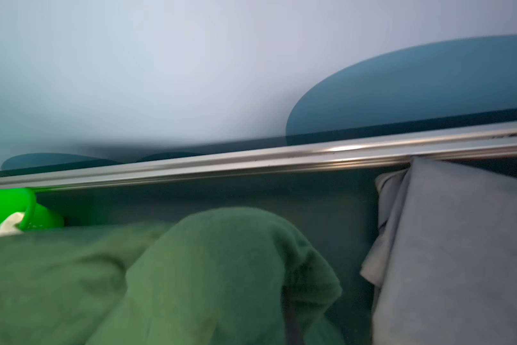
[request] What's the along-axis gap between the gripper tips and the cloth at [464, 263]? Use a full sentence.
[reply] Depth-wise, along the approach, the cloth at [464, 263] lies in front of the fingers by 9.7cm.
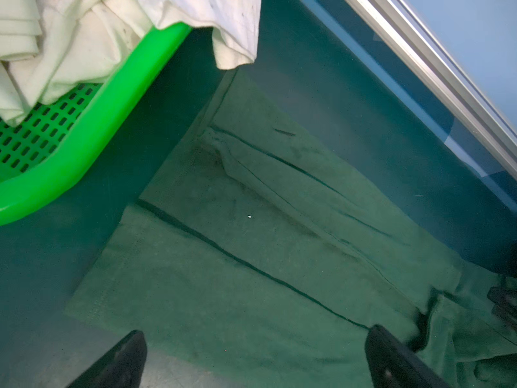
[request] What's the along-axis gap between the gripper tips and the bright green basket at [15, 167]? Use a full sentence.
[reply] Depth-wise, along the approach, the bright green basket at [15, 167] lies in front of the fingers by 10.0cm.
